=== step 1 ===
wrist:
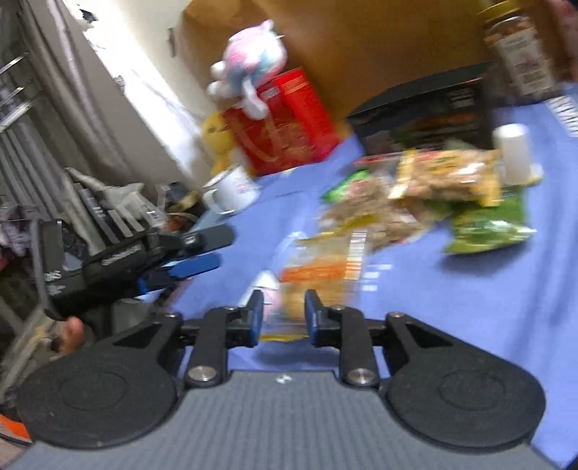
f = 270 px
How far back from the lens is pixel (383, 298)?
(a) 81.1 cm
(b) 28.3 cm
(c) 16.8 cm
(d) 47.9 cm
c
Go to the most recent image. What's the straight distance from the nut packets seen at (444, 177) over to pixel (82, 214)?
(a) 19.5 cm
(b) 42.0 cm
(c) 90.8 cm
c
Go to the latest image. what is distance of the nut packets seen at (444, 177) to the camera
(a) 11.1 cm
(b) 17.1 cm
b
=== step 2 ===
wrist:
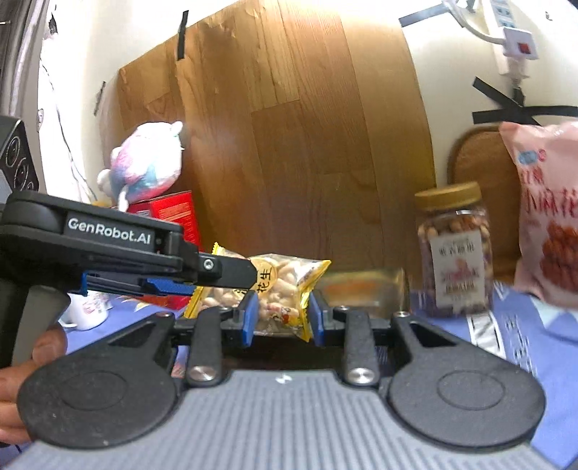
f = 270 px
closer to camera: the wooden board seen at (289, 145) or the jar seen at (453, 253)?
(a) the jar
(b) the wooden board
a
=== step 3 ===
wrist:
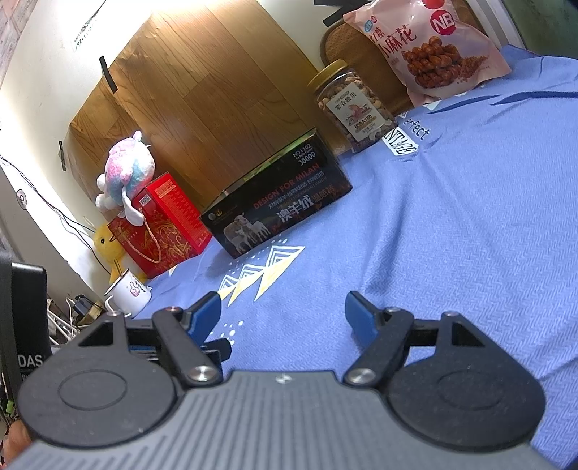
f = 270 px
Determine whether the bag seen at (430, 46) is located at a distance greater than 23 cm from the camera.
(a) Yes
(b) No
a
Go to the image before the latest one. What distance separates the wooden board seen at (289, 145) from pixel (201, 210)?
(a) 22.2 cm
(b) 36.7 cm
a
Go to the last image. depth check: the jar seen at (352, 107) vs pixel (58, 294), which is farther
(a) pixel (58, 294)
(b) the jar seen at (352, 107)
a
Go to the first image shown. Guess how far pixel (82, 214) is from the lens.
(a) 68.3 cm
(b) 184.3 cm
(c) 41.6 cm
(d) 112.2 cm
a
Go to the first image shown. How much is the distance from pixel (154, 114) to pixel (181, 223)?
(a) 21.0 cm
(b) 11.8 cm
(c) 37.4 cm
c
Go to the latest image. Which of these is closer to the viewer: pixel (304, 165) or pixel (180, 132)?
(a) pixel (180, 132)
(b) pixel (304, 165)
b
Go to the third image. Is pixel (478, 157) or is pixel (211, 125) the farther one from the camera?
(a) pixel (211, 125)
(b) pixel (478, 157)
a
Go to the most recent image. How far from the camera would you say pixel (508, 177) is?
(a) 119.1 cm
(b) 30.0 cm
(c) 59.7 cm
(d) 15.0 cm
d
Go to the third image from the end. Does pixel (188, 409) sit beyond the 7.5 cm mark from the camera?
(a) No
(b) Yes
a
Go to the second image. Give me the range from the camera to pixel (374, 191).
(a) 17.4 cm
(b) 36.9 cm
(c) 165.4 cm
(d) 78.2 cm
b
